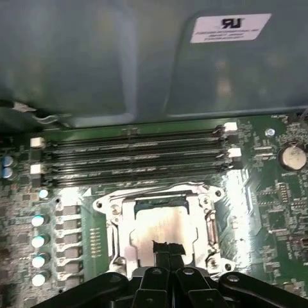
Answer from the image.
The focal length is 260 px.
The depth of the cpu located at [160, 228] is 190 mm.
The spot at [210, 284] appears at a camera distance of 109 mm.
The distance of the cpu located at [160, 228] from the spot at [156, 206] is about 16 mm.
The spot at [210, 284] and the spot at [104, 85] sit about 119 mm from each other.
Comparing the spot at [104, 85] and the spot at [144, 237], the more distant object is the spot at [144, 237].
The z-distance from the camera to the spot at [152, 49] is 118 mm.
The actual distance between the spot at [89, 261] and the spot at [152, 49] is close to 156 mm.
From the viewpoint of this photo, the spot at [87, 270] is 189 mm away.
